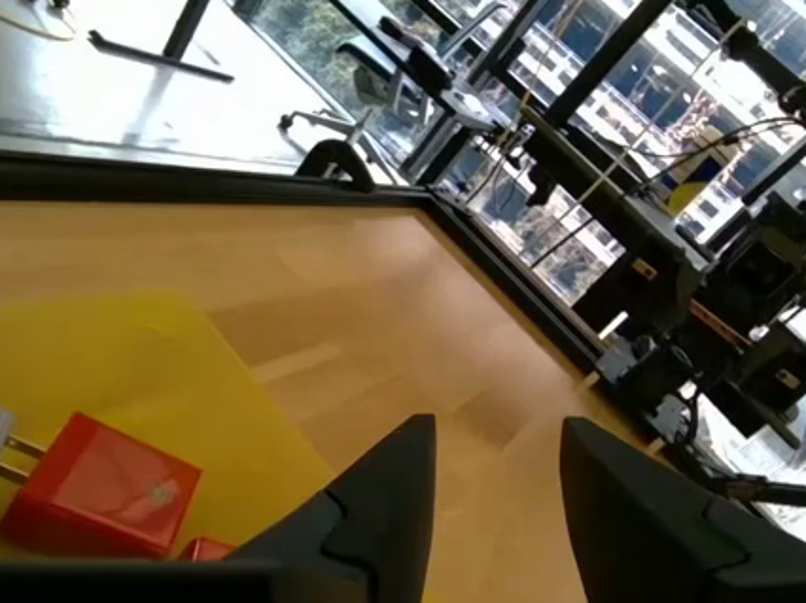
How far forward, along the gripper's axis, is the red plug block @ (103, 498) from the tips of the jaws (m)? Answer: 0.093 meters
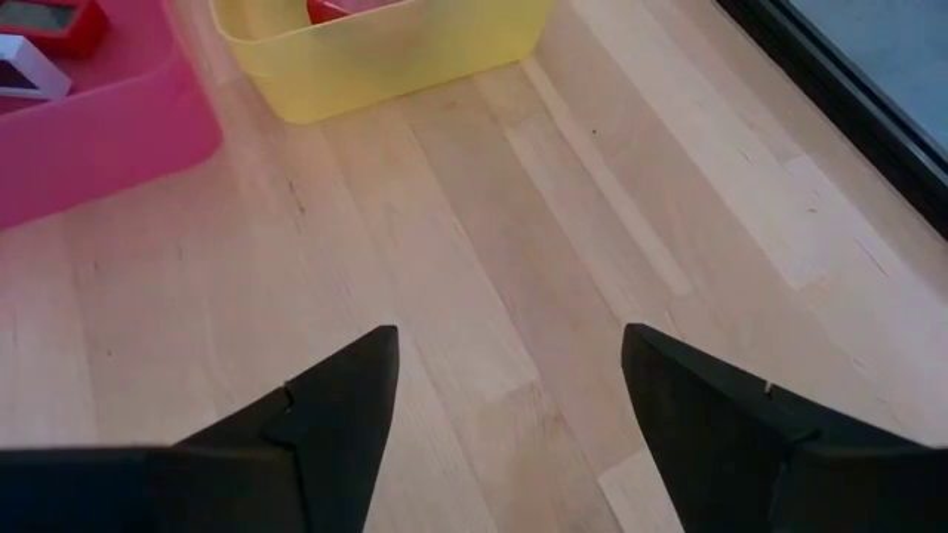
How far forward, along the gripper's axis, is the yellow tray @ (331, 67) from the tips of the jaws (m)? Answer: 0.171 meters
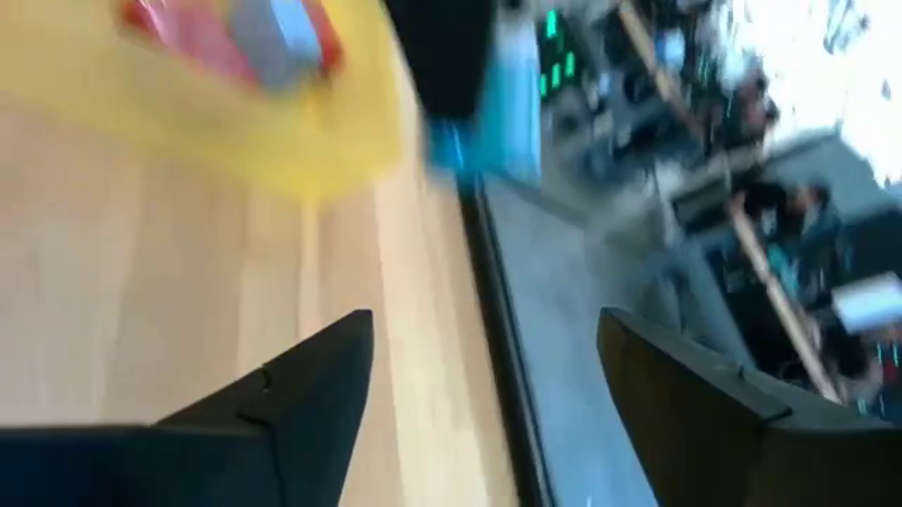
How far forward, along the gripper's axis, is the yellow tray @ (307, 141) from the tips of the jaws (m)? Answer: 0.140 meters
